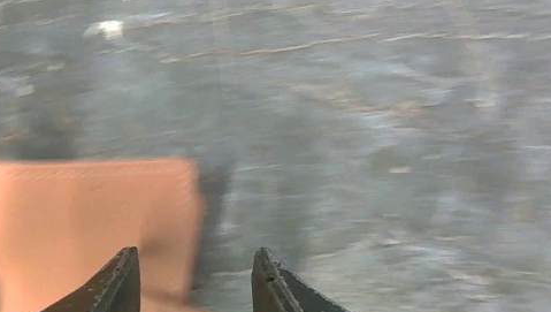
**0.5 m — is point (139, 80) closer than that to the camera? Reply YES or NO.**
YES.

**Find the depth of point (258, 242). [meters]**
About 0.183 m.

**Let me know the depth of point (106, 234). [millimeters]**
About 145 mm.

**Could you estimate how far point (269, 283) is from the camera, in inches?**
About 4.4 in.

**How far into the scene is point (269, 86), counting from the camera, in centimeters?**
About 19.1 cm.

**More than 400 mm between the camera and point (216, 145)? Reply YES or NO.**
NO.

